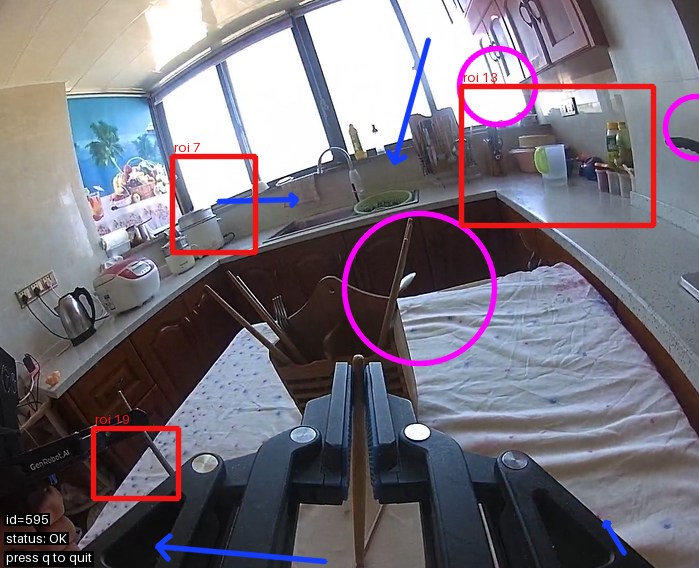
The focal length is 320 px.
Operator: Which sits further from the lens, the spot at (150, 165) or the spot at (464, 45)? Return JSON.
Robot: {"estimate": "spot at (150, 165)"}
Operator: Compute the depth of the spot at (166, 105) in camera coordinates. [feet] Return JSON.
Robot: {"estimate_ft": 6.6}
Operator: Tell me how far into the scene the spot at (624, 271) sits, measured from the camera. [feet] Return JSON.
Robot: {"estimate_ft": 1.2}
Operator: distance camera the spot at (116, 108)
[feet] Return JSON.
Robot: {"estimate_ft": 5.2}
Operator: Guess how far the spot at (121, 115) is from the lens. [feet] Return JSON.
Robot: {"estimate_ft": 5.4}
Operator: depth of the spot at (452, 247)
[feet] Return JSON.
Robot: {"estimate_ft": 4.4}
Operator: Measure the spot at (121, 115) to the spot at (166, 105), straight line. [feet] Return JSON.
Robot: {"estimate_ft": 1.5}
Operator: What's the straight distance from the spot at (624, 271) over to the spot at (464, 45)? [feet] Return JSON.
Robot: {"estimate_ft": 6.1}
